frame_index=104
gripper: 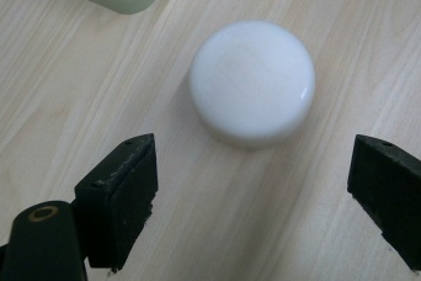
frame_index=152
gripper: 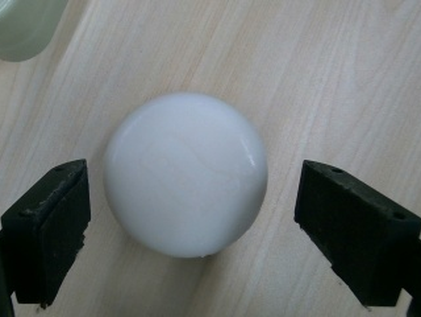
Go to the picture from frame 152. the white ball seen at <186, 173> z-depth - 4 inches
